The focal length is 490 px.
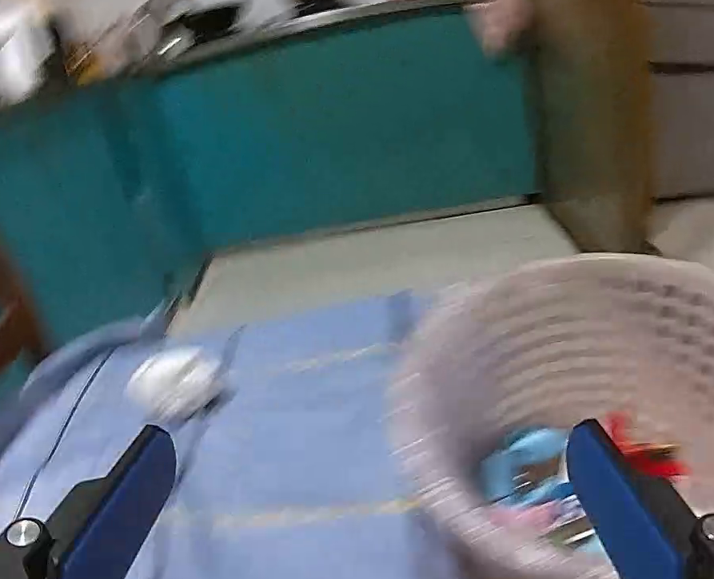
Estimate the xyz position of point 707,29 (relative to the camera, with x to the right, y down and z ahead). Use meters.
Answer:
(1.188, -0.899, 1.188)

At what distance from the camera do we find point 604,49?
0.90 metres

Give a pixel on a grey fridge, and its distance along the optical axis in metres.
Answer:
(702, 53), 1.232 metres

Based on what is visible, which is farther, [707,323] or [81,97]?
[81,97]

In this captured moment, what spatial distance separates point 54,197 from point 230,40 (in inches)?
33.13

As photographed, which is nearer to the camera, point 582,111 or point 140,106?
point 582,111

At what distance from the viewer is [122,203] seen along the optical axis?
1.28m

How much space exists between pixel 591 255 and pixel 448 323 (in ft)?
0.47

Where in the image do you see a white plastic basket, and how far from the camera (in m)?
(662, 332), 0.342 m

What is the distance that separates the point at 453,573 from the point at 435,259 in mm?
1324

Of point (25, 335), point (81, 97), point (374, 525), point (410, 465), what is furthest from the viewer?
point (81, 97)

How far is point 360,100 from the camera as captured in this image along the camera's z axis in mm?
1561

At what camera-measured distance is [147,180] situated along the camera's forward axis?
1408 mm

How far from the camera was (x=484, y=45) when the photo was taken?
4.727 ft

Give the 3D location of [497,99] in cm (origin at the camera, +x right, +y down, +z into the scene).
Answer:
(47.3, -64.7, 153.6)

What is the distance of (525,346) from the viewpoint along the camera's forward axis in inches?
14.84

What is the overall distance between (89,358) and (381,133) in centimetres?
133.3

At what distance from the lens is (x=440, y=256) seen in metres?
1.51

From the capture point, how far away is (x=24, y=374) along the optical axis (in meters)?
0.46
